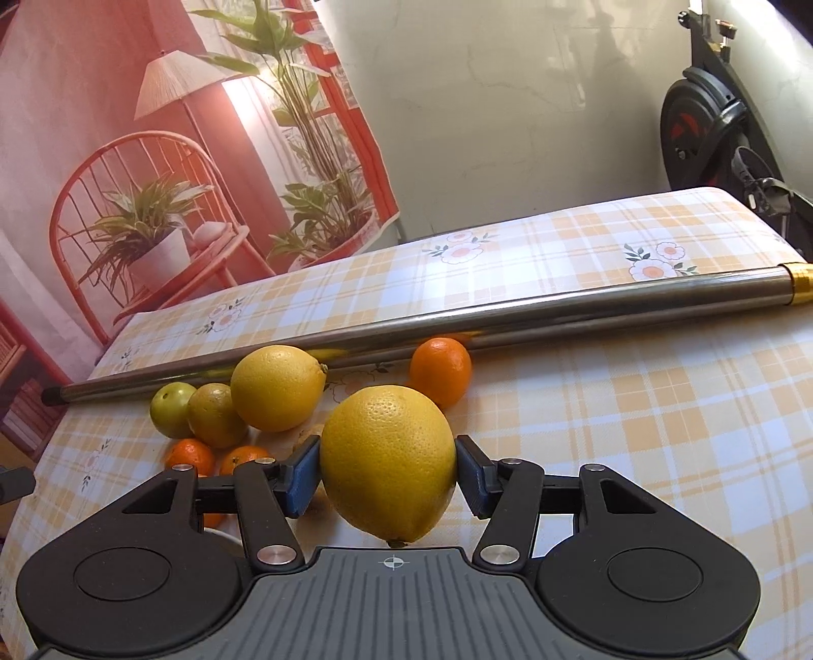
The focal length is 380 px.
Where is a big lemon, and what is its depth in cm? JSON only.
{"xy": [387, 461], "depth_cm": 10.9}
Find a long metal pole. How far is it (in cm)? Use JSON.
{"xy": [661, 301], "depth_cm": 18.8}
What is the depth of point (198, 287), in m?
0.753
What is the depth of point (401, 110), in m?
1.042
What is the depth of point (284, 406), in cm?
22.7
